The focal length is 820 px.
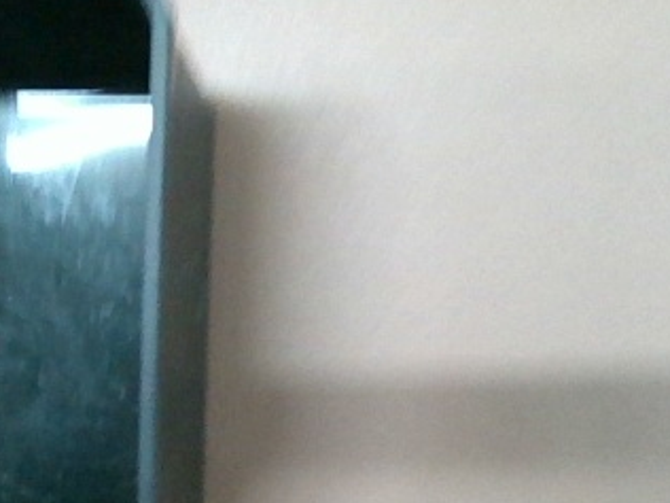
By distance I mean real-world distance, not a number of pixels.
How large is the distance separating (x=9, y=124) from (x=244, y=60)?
84 mm

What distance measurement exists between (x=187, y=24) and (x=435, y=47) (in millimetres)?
82

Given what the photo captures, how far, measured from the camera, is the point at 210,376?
0.908 feet

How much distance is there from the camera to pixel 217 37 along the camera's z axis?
0.912 feet

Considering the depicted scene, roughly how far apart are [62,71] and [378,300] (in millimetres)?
126

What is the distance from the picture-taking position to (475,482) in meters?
0.272

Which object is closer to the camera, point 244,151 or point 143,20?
point 143,20

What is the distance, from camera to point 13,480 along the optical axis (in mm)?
276

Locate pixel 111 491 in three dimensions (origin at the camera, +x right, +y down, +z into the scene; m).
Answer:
(-0.078, 0.084, 0.275)

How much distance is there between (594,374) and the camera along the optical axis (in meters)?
0.271

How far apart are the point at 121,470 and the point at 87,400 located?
0.027 metres

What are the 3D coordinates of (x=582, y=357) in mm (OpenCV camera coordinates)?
(78, 34, 271)

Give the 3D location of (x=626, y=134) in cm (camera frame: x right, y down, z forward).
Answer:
(8.9, -3.5, 27.1)

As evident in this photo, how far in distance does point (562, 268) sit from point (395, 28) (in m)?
0.093

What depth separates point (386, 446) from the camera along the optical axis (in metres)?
0.273

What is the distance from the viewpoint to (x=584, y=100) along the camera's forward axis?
271mm

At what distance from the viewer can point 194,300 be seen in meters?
0.234

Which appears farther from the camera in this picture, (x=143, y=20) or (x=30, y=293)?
(x=30, y=293)

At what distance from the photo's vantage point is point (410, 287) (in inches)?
10.77

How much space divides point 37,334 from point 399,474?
13.4cm

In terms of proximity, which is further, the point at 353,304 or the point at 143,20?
the point at 353,304
